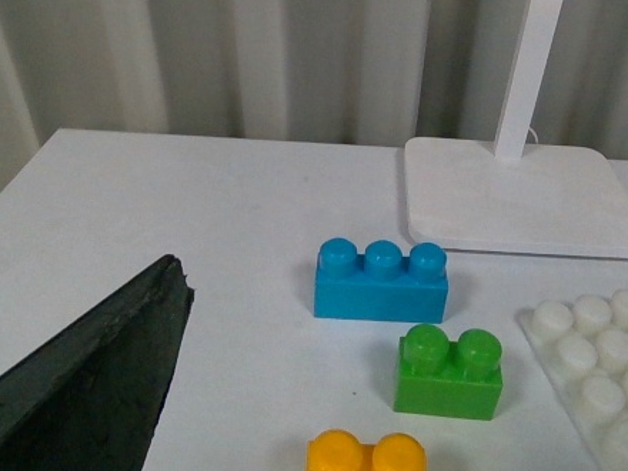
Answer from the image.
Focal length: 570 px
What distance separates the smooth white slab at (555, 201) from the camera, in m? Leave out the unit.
0.554
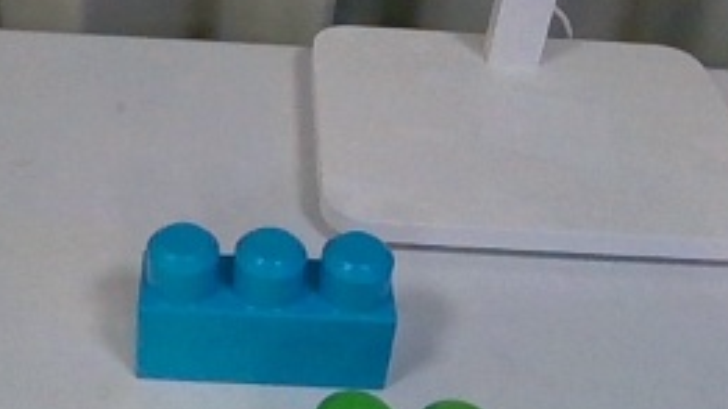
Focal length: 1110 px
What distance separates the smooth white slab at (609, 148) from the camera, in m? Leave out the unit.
0.555
